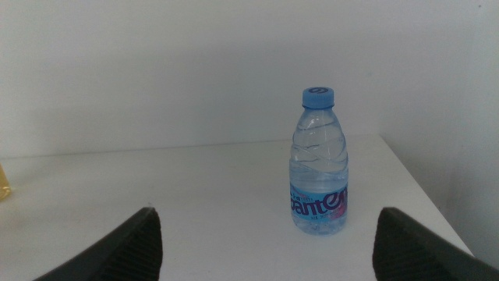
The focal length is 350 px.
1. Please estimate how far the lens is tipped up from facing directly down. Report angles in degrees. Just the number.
67
